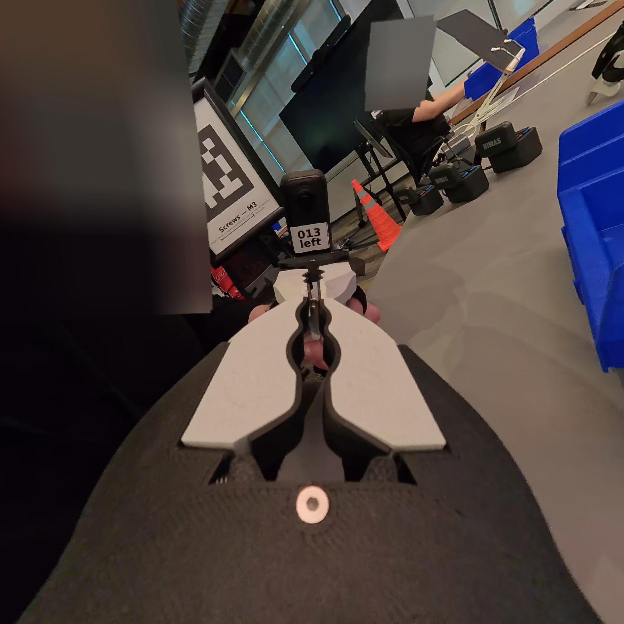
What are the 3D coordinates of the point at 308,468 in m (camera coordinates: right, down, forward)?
(-0.004, 0.155, 0.266)

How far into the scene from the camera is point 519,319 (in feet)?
0.807

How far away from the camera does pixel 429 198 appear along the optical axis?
62.1cm

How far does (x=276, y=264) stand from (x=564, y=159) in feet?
1.881

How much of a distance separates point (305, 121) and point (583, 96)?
12.119 feet

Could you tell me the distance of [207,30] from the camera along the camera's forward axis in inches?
111.67

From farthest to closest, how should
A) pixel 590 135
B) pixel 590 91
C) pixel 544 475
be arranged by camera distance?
pixel 590 91 → pixel 590 135 → pixel 544 475

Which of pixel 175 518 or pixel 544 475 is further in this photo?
pixel 544 475

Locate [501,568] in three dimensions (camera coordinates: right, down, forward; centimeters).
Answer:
(3.0, 4.1, 4.3)

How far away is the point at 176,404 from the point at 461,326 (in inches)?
11.30

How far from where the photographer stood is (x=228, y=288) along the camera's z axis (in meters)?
1.802

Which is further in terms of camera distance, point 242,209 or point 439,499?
point 242,209

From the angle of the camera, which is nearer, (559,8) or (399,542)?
(399,542)

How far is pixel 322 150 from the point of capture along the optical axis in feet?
12.248

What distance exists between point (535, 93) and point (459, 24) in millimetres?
423

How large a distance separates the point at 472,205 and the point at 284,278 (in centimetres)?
46.6

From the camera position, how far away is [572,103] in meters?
0.600

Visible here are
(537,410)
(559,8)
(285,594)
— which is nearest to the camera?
(285,594)

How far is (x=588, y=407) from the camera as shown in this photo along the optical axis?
0.542 feet

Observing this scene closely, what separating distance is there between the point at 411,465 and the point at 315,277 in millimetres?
206

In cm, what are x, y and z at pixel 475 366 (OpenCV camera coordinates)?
(14.3, 4.8, 23.7)

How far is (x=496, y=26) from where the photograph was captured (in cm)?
331.9

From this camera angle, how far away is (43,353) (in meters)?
0.214
